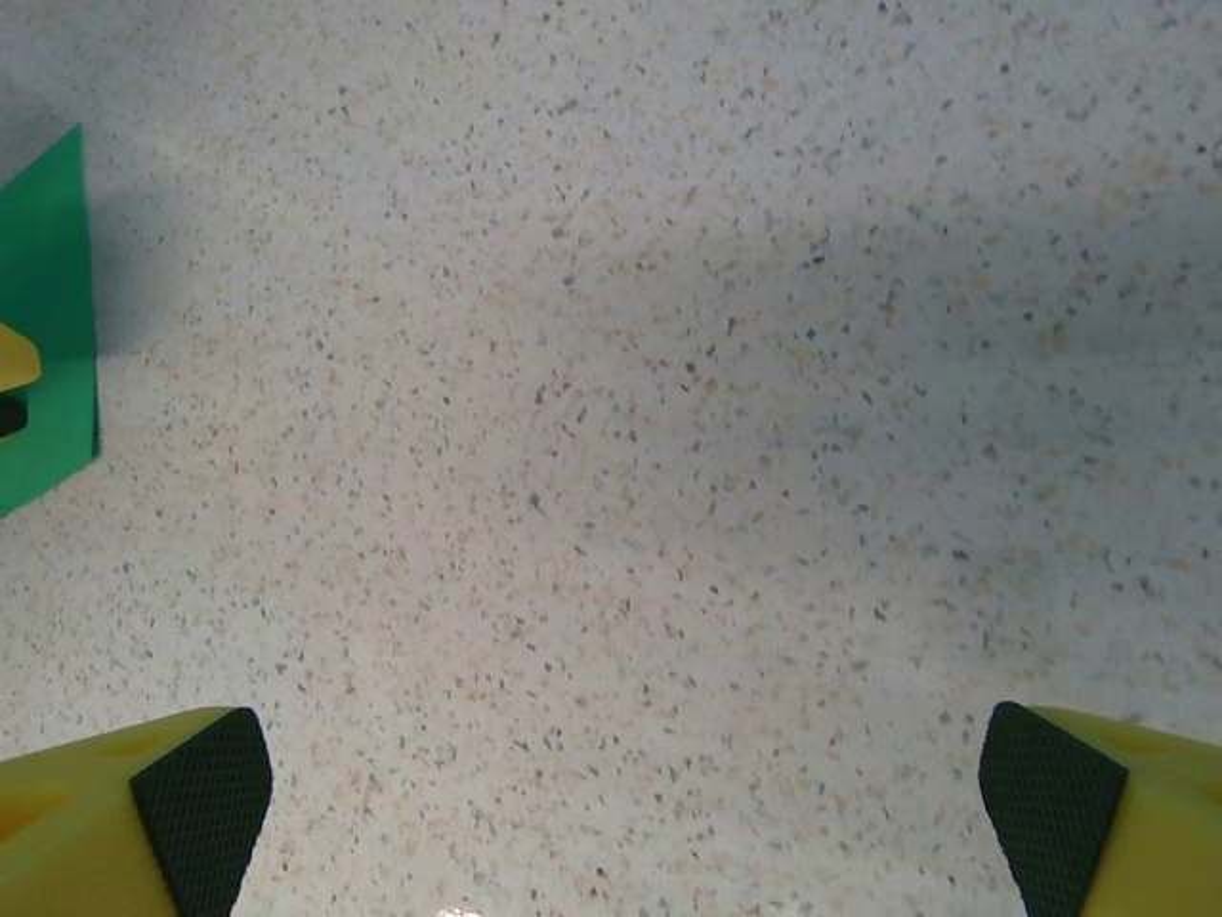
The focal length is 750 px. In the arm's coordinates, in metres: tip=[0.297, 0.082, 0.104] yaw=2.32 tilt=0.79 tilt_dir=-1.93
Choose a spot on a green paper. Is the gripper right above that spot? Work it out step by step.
Green paper: pixel (44, 220)
Where the gripper would land: (792, 694)
Offset right in the image ≈ -0.358 m
Offset up in the image ≈ 0.221 m
Image right, in the arm's axes = (cos(yaw), sin(yaw)) = (cos(2.32), sin(2.32)) = (-0.681, 0.732)
Image up, in the arm's axes = (-sin(yaw), cos(yaw)) = (-0.732, -0.681)
Move = offset right · image right + offset up · image up = -0.358 · (-0.681, 0.732) + 0.221 · (-0.732, -0.681) = (0.082, -0.413) m
Target = tip + move = (0.297, 0.082) + (0.082, -0.413) = (0.379, -0.331) m
Distance to move = √(0.082² + (-0.413)²) = 0.421 m
Lined up (within 0.02 m)? 0.421 ≥ 0.02, so no
